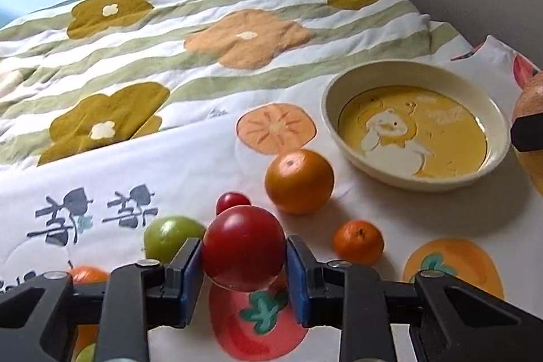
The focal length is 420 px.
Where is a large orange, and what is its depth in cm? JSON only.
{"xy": [298, 181], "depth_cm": 34.0}
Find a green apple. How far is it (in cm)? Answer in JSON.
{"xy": [168, 237], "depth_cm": 29.4}
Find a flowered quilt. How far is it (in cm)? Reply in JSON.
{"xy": [138, 53], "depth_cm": 95.8}
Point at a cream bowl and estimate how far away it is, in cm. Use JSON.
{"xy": [500, 127], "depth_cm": 37.7}
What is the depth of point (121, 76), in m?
0.892
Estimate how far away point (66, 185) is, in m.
0.409
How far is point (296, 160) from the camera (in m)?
0.350
